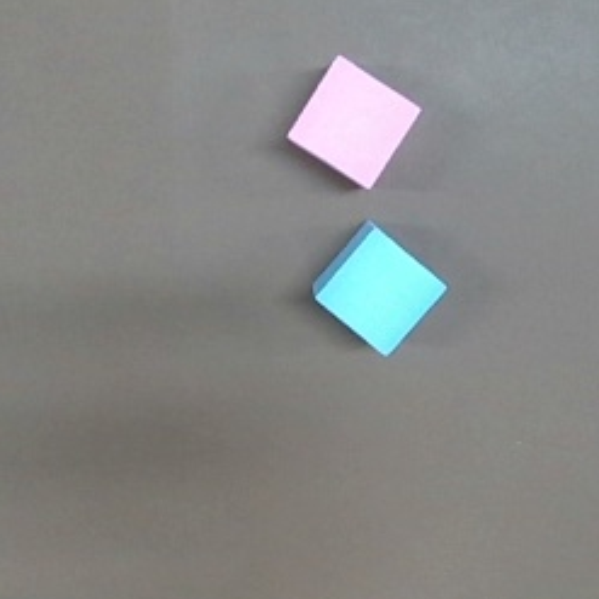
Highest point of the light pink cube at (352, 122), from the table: 2 inches
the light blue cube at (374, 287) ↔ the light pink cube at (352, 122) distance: 4 inches
